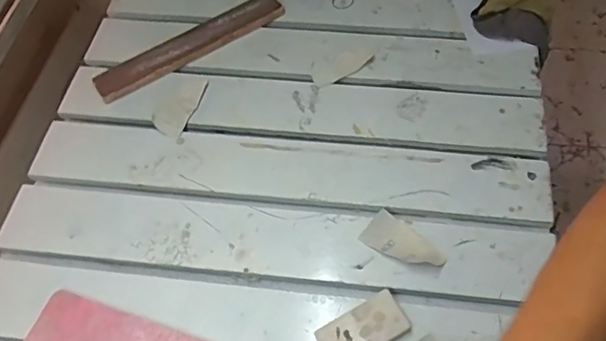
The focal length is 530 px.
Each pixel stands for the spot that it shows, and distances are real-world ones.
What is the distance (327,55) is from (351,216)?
26.1 centimetres

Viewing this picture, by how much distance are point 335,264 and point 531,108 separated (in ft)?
1.15

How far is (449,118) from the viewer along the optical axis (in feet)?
2.34

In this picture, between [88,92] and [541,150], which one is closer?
[541,150]

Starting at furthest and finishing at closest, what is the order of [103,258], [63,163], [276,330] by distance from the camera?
[63,163] > [103,258] > [276,330]

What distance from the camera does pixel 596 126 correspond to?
156.5cm

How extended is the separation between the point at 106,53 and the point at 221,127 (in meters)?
0.22

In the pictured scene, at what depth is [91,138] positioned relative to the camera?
75.3cm

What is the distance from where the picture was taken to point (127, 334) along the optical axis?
60.7 centimetres

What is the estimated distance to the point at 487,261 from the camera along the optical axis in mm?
614

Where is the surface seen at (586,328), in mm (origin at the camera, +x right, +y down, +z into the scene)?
(165, 92, 296)

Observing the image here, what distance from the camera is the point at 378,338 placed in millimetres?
565

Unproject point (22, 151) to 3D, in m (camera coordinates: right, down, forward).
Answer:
(-0.538, -0.037, 1.061)

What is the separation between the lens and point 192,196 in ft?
2.29

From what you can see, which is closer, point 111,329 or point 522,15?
point 111,329

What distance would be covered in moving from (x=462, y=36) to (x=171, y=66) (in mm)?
442

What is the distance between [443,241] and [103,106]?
50.7 cm

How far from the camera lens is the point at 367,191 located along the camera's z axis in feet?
2.21

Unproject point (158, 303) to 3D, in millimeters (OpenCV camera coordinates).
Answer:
(-166, 154, 630)

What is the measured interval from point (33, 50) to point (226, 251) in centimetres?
71.2

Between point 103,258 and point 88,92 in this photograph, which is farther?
point 88,92

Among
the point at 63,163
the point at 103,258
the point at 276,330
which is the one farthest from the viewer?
the point at 63,163

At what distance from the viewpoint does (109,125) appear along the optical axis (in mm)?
758
